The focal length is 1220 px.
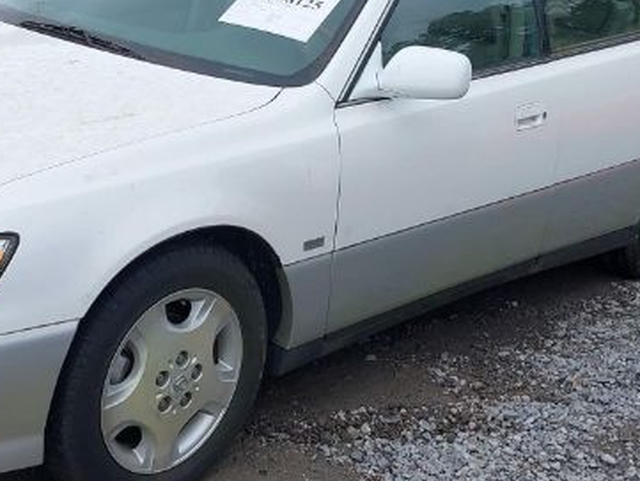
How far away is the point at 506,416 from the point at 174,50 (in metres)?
1.56

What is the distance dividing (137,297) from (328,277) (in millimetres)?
733

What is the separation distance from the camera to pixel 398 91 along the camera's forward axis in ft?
11.3

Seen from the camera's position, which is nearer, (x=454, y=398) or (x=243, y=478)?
(x=243, y=478)

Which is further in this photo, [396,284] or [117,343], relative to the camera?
[396,284]

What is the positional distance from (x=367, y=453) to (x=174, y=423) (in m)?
0.70

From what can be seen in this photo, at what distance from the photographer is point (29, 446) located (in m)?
2.82

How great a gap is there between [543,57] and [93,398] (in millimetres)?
2143

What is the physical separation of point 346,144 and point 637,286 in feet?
7.36

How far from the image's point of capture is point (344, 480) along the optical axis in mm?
3469

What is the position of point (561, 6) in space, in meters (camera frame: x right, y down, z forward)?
(0.85, -0.84, 4.41)

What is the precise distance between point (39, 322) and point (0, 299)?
4.5 inches

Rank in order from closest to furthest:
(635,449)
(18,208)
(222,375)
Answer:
(18,208) → (222,375) → (635,449)

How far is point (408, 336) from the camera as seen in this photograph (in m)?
4.50

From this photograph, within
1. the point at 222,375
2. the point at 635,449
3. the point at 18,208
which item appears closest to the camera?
the point at 18,208

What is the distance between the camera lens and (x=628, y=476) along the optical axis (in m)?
3.72

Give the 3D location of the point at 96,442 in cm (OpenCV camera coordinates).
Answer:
(-54, 49, 293)

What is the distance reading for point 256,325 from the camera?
328cm

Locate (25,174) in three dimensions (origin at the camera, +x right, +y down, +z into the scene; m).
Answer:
(-0.68, -0.15, 2.75)

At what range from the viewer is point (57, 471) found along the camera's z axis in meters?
2.94

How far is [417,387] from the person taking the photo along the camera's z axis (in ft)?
13.4

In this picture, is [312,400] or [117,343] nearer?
[117,343]

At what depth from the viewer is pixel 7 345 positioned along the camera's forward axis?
265 cm
